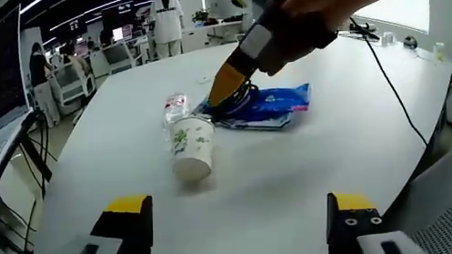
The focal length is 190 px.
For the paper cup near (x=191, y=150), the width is 6 centimeters.
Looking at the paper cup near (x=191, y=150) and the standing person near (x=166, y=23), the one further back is the standing person.
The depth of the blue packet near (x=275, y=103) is 38 centimeters.
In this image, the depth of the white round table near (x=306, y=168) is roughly 26 centimeters.
